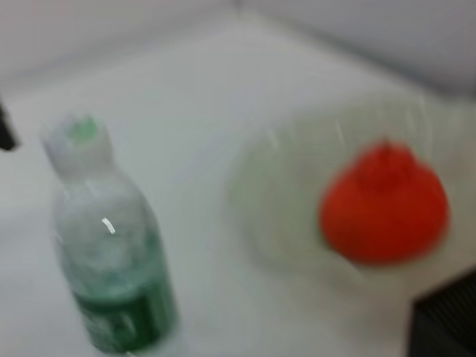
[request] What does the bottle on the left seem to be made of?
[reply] It looks like clear plastic or glass.
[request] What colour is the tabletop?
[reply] White
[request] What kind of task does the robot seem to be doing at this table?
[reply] Picking up or placing tabletop items
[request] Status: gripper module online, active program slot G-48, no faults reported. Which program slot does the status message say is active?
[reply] The active program slot is G-48.
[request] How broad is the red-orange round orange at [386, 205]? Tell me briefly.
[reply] Around 8.0cm across.
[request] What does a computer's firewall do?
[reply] It monitors network traffic and blocks connections that aren't allowed.
